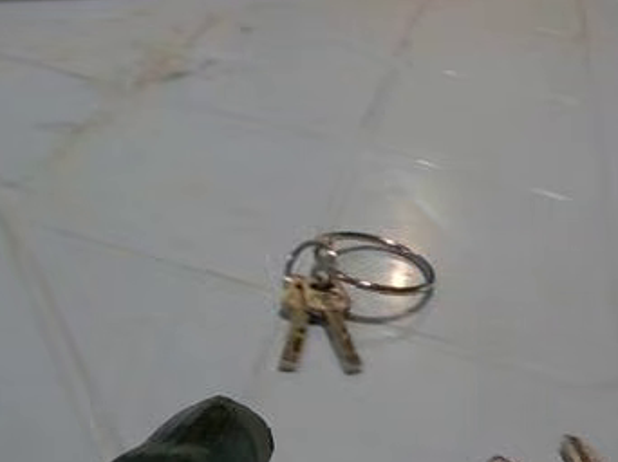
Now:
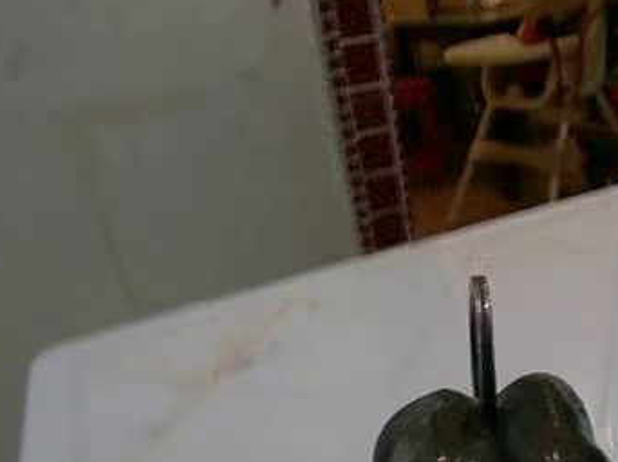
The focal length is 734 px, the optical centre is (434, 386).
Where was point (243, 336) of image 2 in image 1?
[159, 45]
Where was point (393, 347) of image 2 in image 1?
[357, 90]
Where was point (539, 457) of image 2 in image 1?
on the gripper
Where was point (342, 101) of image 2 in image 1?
out of view
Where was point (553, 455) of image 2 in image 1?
on the gripper
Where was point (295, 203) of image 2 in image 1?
out of view
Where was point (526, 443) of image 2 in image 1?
on the gripper
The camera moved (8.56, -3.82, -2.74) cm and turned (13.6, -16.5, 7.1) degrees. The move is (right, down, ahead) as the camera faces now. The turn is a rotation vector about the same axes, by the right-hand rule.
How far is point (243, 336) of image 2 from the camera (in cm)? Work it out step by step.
In image 1: (159, 45)
Lens distortion: small
Corrected for the turn = (159, 45) rotated by (-13.6, 16.5, -7.1) degrees = (369, 273)
Shift in x = 369 − 243 = 126 px
Pixels from centre = 369 − 434 = -65 px
Depth = (focal length × move right − pixels from centre × move ahead) / shift = (734 × 8.56 − (-65) × (-2.74)) / 126 = (6283.04 − 178.1) / 126 = 6104.94 / 126 = 48.5 cm
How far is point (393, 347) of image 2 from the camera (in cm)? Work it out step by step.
In image 1: (357, 90)
Lens distortion: small
Corrected for the turn = (357, 90) rotated by (-13.6, 16.5, -7.1) degrees = (545, 276)
Shift in x = 545 − 393 = 152 px
Pixels from centre = 545 − 434 = 111 px
Depth = (focal length × move right − pixels from centre × move ahead) / shift = (734 × 8.56 − 111 × (-2.74)) / 152 = (6283.04 − (-304.14)) / 152 = 6587.18 / 152 = 43.3 cm
